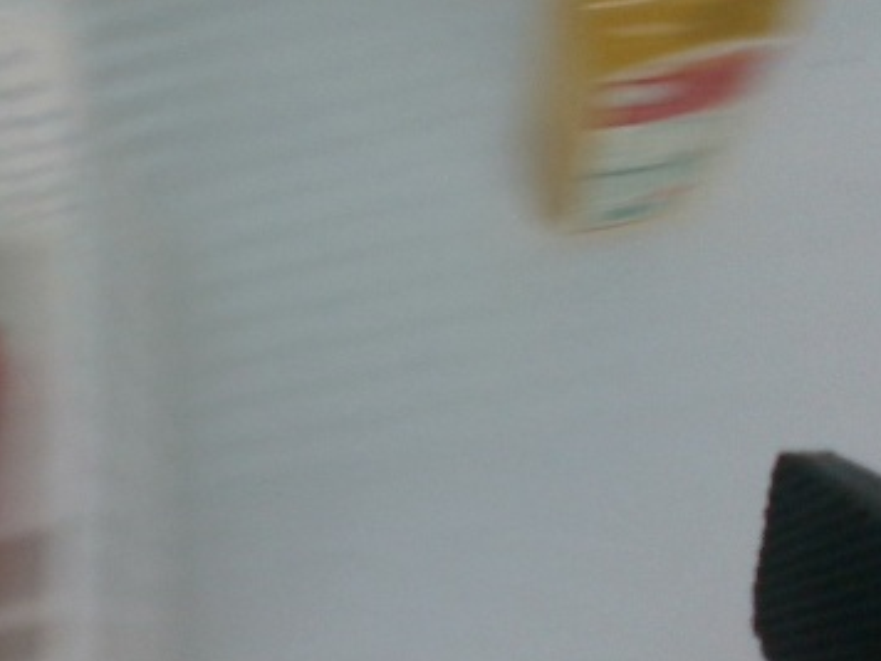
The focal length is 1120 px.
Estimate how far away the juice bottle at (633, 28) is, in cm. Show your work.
True size ≈ 5.8 cm
Opposite edges: (554, 16), (774, 50)
Size in pixels = √((774 - 554)² + (50 - 16)²) = 223 px
Distance from the camera = focal length × true size / size in pixels = 1120 × 5.8 / 223 = 29.1 cm
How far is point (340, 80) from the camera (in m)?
0.472
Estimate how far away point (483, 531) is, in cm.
41.2
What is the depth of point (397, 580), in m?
0.411
